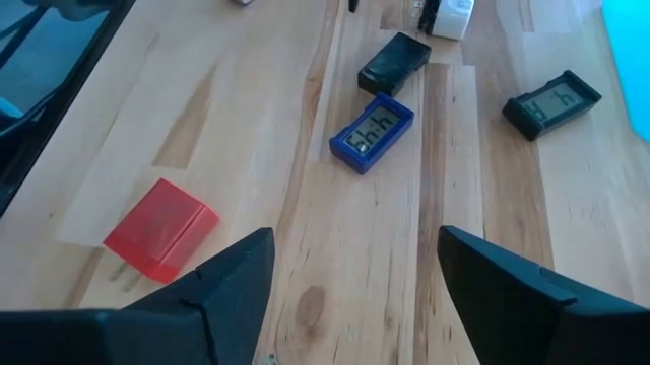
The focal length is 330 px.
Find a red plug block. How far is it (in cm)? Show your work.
Position in the image: (160, 228)
Endpoints: (134, 267), (190, 195)
Span in the image = sqrt((190 - 134)^2 + (267 - 195)^2) = 91 px
Physical span: about 5.5 cm
Depth = focal length * physical span / span in the image = 330 * 5.5 / 91 = 19.9 cm
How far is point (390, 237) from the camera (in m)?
0.228
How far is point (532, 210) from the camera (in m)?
0.230
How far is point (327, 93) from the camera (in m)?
0.288
